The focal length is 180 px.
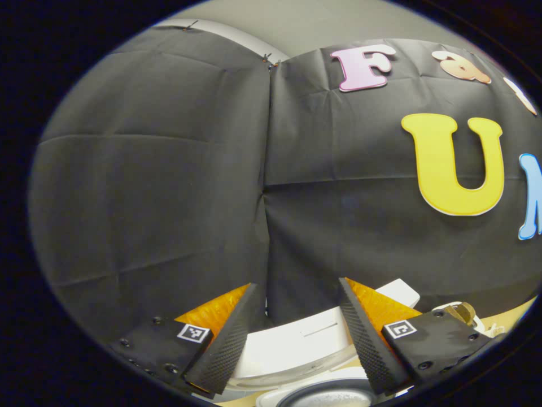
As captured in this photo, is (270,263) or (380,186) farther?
(270,263)

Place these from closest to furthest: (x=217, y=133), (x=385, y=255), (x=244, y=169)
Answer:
(x=385, y=255)
(x=217, y=133)
(x=244, y=169)

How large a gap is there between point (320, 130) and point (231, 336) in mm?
671

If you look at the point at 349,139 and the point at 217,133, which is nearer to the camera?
the point at 349,139

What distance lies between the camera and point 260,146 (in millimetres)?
739

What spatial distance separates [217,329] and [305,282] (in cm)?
62.9

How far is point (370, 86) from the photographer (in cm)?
44.3

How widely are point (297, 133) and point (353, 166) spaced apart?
0.284 meters

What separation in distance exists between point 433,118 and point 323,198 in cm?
47.4

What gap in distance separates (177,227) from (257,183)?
1.210ft

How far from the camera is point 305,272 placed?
61.7 cm

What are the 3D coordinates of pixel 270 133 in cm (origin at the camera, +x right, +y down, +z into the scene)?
(-1.2, -35.4, 74.9)

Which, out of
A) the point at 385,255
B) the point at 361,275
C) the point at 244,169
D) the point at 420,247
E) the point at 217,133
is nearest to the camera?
the point at 420,247

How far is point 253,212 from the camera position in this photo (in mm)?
704

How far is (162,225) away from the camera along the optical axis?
450mm

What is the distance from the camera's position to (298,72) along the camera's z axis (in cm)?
66.4

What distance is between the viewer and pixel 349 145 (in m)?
0.509

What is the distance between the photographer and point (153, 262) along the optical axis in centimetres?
41.4

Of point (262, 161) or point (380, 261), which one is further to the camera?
point (262, 161)

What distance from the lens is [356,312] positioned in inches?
3.21

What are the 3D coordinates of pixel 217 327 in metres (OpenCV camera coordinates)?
(-0.034, 0.079, 0.076)

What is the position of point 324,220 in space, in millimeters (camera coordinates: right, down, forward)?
(174, 62, 565)

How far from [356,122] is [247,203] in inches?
20.15
